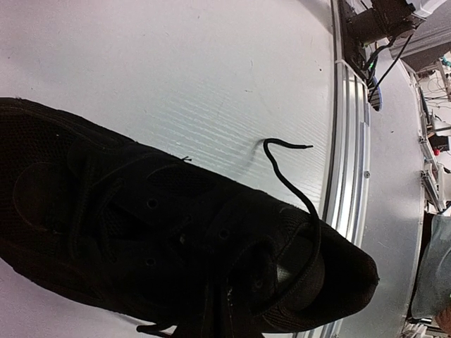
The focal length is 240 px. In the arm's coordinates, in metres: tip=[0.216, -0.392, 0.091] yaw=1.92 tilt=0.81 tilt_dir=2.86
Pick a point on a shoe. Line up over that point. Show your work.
Shoe: at (125, 229)
Where the gripper would land: (158, 252)
Gap right in the picture ~ -0.038 m
Gap up in the picture ~ 0.025 m
Picture right, in the arm's axes = (cos(yaw), sin(yaw)) = (cos(1.92), sin(1.92)) = (-0.342, 0.940)
Picture up, in the arm's axes = (-sin(yaw), cos(yaw)) = (-0.940, -0.342)
Move = gap right * picture right + gap up * picture up = -0.038 * (-0.342, 0.940) + 0.025 * (-0.940, -0.342) = (-0.011, -0.044) m
New position = tip + move = (0.216, -0.392) + (-0.011, -0.044) = (0.205, -0.436) m
Distance to move = sqrt((-0.011)**2 + (-0.044)**2) = 0.045 m
Already lined up (within 0.02 m)? 0.045 >= 0.02, so no
